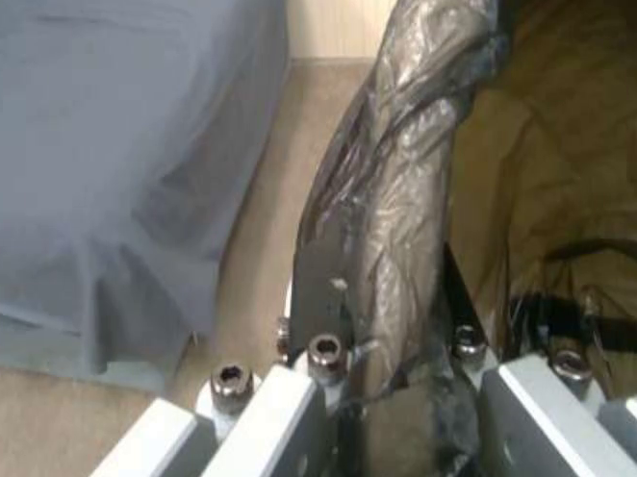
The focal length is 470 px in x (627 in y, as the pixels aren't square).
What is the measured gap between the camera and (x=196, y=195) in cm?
62.1

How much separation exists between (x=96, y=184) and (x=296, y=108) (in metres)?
0.652

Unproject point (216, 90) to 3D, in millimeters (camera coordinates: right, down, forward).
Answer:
(-142, -155, 664)

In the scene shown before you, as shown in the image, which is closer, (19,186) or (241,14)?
(19,186)

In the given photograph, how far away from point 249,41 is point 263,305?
32.9 cm

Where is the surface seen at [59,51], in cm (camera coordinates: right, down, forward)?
(-39.3, -21.3, 70.5)

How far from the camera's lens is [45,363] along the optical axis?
711 millimetres

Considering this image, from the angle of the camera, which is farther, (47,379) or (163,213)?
(47,379)

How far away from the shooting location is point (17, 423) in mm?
698

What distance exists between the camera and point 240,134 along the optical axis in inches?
29.33

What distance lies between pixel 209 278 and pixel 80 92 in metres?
0.256

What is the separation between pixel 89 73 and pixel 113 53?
0.154ft

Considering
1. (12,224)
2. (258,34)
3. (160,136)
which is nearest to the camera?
(12,224)

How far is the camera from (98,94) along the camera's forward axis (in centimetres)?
61.3

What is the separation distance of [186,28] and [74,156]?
0.251 metres

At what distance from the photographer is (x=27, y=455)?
2.185 feet

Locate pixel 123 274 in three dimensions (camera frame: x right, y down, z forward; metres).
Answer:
(-0.206, 0.029, 0.497)

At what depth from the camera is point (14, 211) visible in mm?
493

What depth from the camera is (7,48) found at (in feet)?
2.409

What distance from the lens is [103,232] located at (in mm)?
484

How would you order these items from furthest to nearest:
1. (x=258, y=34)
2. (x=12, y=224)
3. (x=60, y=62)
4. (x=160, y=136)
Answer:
(x=258, y=34), (x=60, y=62), (x=160, y=136), (x=12, y=224)

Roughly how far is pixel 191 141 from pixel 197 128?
0.022 m

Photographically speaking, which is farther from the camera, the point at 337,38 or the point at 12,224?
the point at 337,38
